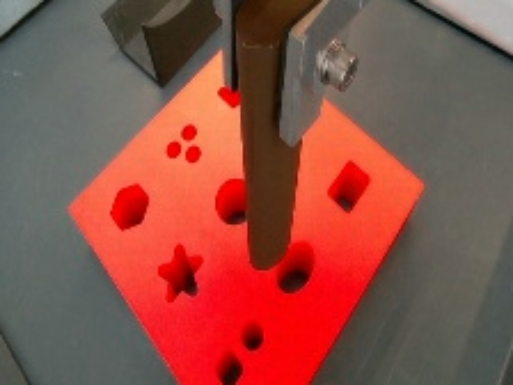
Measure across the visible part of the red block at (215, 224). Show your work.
True size ≈ 22.9 cm
Edge pixels: (126, 148), (340, 330)
Apparent size = √((340 − 126)² + (330 − 148)²) = 281 px
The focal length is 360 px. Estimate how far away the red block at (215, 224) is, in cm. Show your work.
Depth = focal length × true size ÷ apparent size = 360 × 22.9 ÷ 281 = 29.3 cm
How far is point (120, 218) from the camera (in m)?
0.333
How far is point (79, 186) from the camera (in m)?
0.393
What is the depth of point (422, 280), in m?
0.328
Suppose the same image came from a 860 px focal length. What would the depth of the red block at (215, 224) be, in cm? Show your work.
Depth = focal length × true size ÷ apparent size = 860 × 22.9 ÷ 281 = 70.1 cm
